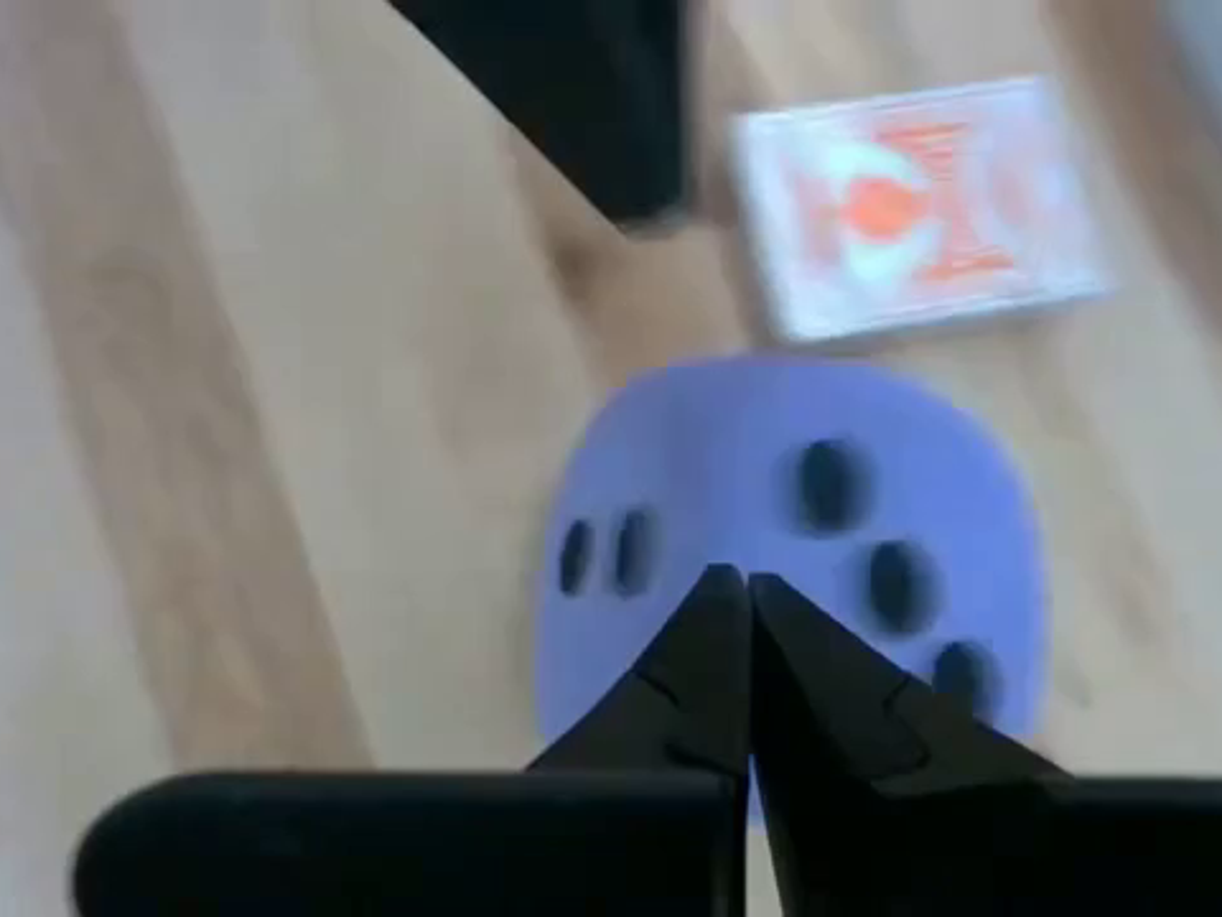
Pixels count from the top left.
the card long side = 9.3 cm.
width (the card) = 6.4 cm.
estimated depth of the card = 22.4 cm.
